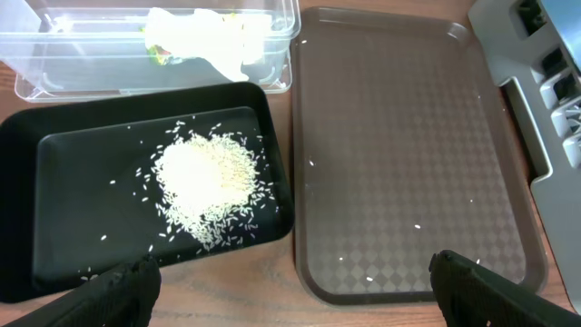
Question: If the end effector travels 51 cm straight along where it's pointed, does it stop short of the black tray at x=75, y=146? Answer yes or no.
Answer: No

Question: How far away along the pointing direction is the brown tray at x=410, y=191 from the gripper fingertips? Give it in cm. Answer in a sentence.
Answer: The fingertips would draw level with the brown tray at x=410, y=191 after a forward move of 24.5 cm.

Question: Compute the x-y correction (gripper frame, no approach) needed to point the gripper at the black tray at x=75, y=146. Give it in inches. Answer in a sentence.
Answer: In the tool frame, pointing the fingers straight at the black tray at x=75, y=146 calls for a shift of 9.7 in left and 2.2 in down.

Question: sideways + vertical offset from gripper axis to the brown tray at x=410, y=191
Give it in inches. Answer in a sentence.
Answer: To center the brown tray at x=410, y=191 on the tool axis, the gripper moves 5.8 in right and 4.7 in down.

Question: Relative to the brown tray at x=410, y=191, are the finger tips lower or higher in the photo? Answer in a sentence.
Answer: In the photo, the finger tips appear lower than the brown tray at x=410, y=191.

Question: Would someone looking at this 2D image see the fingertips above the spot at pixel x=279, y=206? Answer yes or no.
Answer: No.

